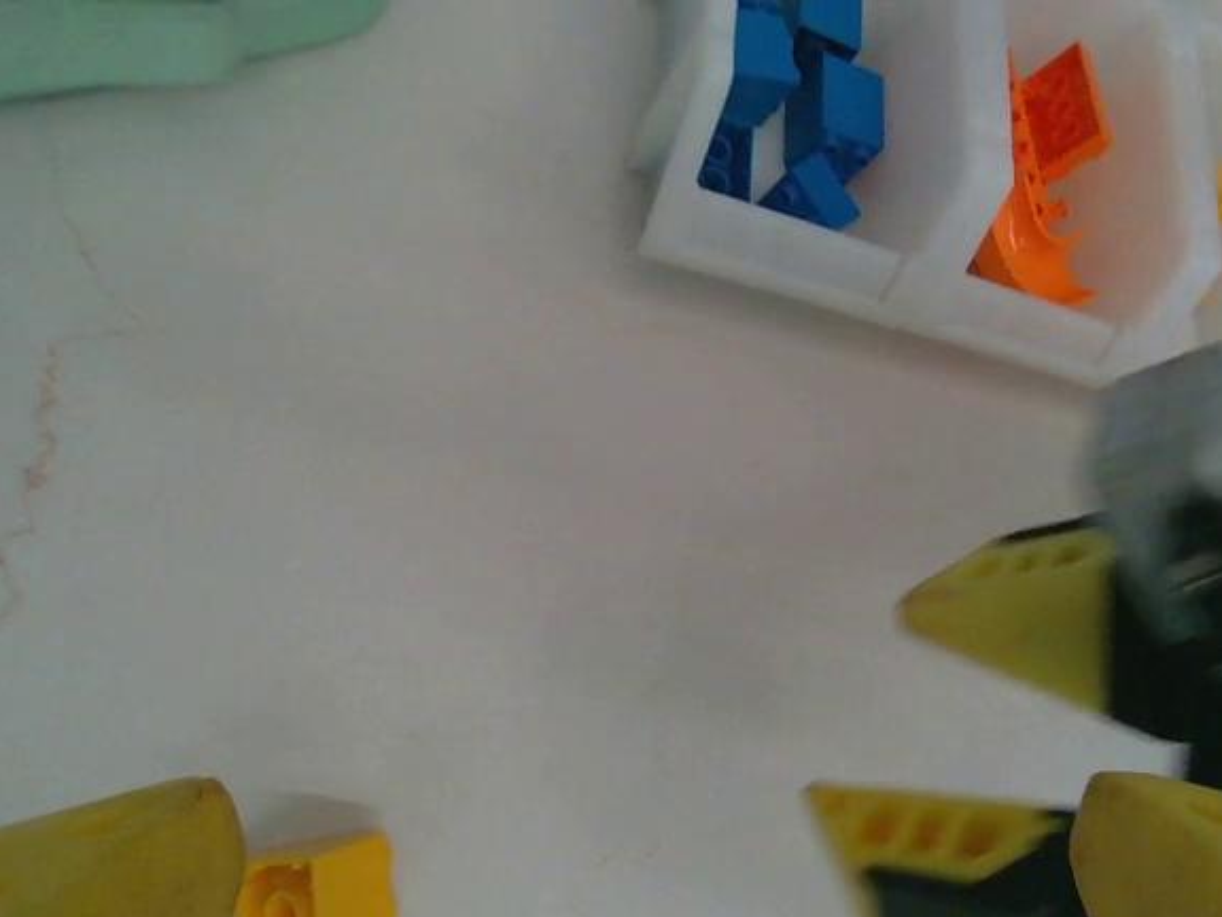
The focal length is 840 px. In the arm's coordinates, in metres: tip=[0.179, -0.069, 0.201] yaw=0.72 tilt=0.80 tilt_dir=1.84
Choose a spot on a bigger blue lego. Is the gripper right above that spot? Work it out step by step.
Bigger blue lego: pixel (836, 111)
Spot straight below the gripper: (408, 757)
Error right in the image ≈ 0.157 m
Error up in the image ≈ 0.260 m
Image right, in the arm's axes = (cos(yaw), sin(yaw)) = (cos(0.72), sin(0.72)) = (0.752, 0.659)
Image up, in the arm's axes = (-sin(yaw), cos(yaw)) = (-0.659, 0.752)
Move = error right × image right + error up × image up = 0.157 × (0.752, 0.659) + 0.260 × (-0.659, 0.752) = (-0.053, 0.299) m
Target = tip + move = (0.179, -0.069) + (-0.053, 0.299) = (0.126, 0.230) m
Length of the move = √((-0.053)² + 0.299²) = 0.304 m
Lined up (within 0.02 m)? 0.304 ≥ 0.02, so no
